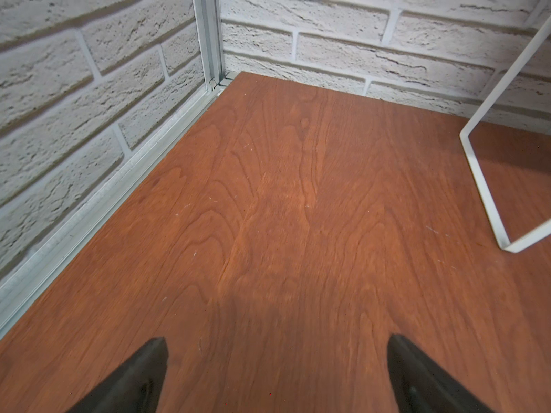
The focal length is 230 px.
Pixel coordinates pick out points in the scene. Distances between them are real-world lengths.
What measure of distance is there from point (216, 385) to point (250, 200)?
15.5cm

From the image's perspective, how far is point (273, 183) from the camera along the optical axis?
0.883ft

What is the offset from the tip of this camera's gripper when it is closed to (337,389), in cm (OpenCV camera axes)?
(4.0, 6.3, 5.8)

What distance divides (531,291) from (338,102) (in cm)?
32.8

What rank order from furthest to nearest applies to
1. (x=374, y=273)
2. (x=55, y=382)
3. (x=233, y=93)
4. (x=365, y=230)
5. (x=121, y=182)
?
(x=233, y=93), (x=121, y=182), (x=365, y=230), (x=374, y=273), (x=55, y=382)

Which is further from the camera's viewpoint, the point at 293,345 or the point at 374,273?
the point at 374,273

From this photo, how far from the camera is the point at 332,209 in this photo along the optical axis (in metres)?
0.251

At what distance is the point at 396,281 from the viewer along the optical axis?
8.02 inches

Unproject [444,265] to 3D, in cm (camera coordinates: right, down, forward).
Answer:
(16.1, 5.3, 21.6)

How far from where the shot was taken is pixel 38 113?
21.4cm

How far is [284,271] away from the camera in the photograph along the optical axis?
20.3 cm

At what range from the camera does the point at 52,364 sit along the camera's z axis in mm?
155

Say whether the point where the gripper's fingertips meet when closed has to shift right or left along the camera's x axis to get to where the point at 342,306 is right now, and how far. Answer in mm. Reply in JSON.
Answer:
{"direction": "right", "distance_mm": 54}

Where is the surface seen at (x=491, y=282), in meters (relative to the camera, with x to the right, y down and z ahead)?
(0.200, 0.065, 0.208)

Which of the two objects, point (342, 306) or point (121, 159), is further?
point (121, 159)

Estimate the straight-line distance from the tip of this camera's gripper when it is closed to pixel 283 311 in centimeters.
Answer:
9.2

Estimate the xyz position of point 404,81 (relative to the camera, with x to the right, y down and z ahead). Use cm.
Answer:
(22.7, -20.4, 40.4)

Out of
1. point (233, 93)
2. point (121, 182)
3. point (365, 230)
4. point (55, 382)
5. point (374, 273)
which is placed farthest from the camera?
point (233, 93)

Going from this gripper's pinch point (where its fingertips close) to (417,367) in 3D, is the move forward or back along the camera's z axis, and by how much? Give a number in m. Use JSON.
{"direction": "back", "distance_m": 0.022}

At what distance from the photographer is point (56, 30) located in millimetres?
213

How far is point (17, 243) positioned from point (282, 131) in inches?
12.10

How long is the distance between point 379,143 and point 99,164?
1.205ft

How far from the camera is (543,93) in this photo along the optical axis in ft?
1.154

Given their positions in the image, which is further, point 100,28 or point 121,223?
point 100,28

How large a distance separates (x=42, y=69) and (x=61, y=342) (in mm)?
216

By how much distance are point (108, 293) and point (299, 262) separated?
15.8 centimetres

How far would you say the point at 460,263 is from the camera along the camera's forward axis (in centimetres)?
21.8
